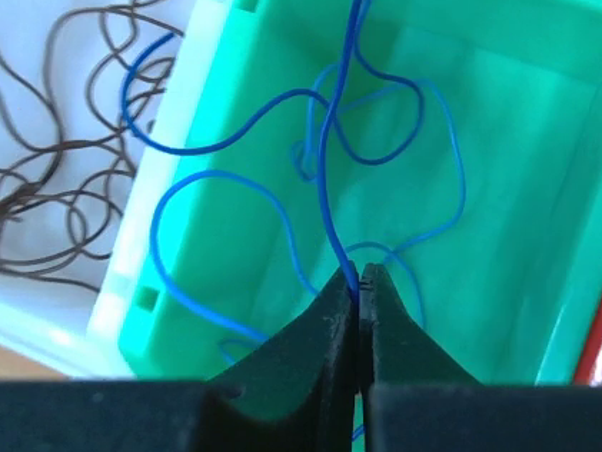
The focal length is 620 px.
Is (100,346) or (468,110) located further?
(468,110)

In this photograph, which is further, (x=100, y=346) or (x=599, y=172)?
(x=100, y=346)

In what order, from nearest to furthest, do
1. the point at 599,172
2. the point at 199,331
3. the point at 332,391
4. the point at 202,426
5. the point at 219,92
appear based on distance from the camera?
the point at 202,426, the point at 332,391, the point at 599,172, the point at 219,92, the point at 199,331

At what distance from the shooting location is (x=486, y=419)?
3.2cm

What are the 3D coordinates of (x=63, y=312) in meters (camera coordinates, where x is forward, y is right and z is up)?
(0.242, -0.086, -0.031)

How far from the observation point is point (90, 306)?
0.25 metres

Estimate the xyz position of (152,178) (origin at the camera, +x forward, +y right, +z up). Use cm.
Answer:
(18.3, -4.1, 1.4)

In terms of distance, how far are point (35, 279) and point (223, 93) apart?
136 millimetres

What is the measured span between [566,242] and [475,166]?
6.8 cm

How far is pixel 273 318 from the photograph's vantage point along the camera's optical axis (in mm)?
254

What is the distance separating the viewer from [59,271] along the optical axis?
27.8 cm

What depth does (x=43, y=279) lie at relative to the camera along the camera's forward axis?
0.856ft

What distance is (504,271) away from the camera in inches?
8.92

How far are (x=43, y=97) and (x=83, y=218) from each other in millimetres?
53

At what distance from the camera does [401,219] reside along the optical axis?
9.39 inches

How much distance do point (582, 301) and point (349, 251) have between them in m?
0.11

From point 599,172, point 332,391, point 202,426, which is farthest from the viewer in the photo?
point 599,172

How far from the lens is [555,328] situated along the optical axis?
5.97 inches

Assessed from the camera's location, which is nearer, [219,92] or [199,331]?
[219,92]

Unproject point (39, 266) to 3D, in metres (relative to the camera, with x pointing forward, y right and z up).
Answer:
(0.279, -0.109, -0.017)

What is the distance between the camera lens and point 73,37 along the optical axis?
0.902ft

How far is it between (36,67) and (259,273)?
0.427 ft

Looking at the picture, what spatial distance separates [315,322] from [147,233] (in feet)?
0.30
